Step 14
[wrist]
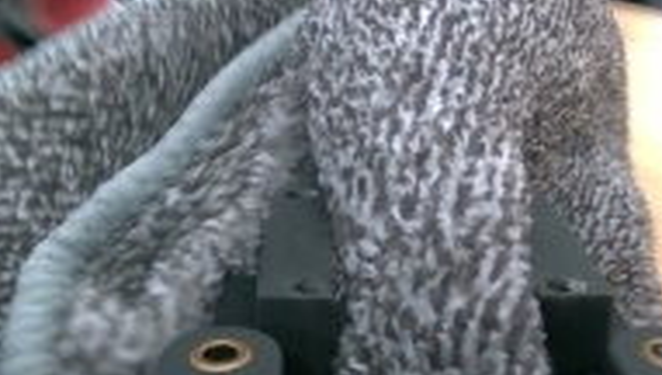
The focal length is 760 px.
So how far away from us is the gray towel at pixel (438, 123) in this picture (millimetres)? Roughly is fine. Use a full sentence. Judging by eye, the gray towel at pixel (438, 123) is 82 millimeters from the camera.
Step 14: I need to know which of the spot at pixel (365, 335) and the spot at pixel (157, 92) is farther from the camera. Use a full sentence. Looking at the spot at pixel (365, 335) and the spot at pixel (157, 92), the one further back is the spot at pixel (157, 92).
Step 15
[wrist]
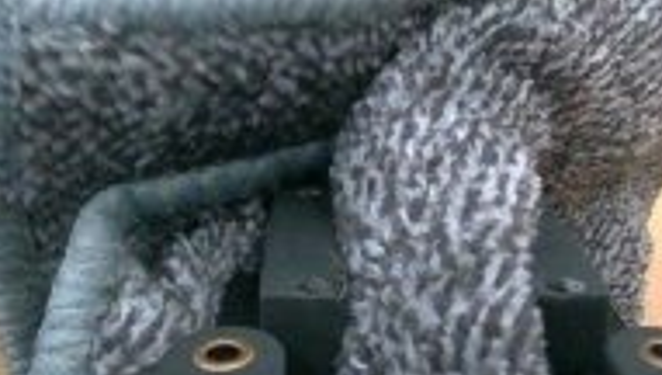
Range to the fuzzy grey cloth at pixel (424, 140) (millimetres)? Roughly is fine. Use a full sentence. The depth of the fuzzy grey cloth at pixel (424, 140) is 82 millimeters.
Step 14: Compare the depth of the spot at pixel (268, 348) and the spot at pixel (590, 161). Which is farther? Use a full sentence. Between the spot at pixel (590, 161) and the spot at pixel (268, 348), the one that lies farther from the camera is the spot at pixel (590, 161).
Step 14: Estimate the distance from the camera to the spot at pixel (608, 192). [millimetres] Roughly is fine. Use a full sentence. The camera depth at the spot at pixel (608, 192) is 115 millimeters.
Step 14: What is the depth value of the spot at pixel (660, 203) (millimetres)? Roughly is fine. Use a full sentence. The distance between the lens and the spot at pixel (660, 203) is 357 millimeters.
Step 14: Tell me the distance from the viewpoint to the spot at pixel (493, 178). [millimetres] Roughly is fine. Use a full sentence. The distance from the camera to the spot at pixel (493, 178) is 79 millimeters.
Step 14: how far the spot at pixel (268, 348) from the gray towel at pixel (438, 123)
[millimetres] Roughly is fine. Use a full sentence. The spot at pixel (268, 348) and the gray towel at pixel (438, 123) sit about 30 millimeters from each other.
